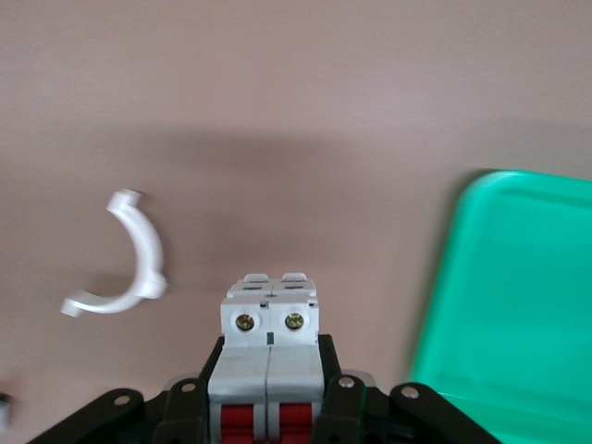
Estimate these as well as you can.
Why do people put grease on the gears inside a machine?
Grease cuts friction and wear between the gear teeth so they run smoothly and last longer.
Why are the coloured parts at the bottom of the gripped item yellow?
They are red, not yellow.
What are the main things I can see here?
Circuit breaker, curved white piece, green tray, black gripper fingers
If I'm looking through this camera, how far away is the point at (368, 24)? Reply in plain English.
The point at (368, 24) sits 291 mm from the camera.
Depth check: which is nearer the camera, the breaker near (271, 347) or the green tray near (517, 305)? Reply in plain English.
Of the breaker near (271, 347) and the green tray near (517, 305), the one in front from the camera's view is the breaker.
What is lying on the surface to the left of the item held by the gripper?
A curved white piece is lying to the left of the held item.
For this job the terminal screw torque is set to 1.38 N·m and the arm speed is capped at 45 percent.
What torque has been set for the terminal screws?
The terminal screw torque is set to 1.38 N·m.
